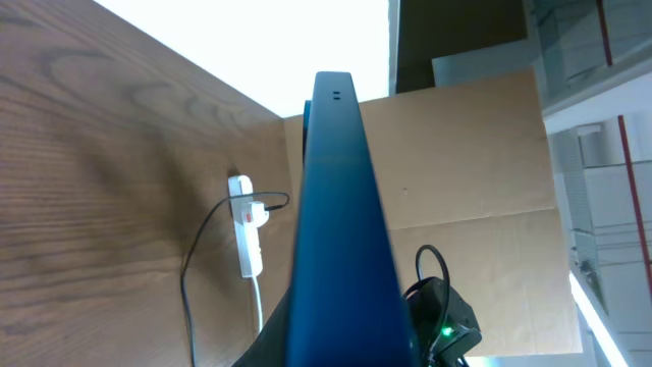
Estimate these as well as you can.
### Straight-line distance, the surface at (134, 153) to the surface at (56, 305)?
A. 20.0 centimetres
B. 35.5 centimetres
A

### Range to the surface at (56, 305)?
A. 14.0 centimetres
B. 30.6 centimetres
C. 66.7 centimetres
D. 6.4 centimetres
B

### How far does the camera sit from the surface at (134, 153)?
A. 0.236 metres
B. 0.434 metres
B

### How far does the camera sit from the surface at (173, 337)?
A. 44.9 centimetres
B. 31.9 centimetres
A

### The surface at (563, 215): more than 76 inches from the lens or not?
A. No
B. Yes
B

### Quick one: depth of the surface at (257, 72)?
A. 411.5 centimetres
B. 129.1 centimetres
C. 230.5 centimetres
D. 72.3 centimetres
D

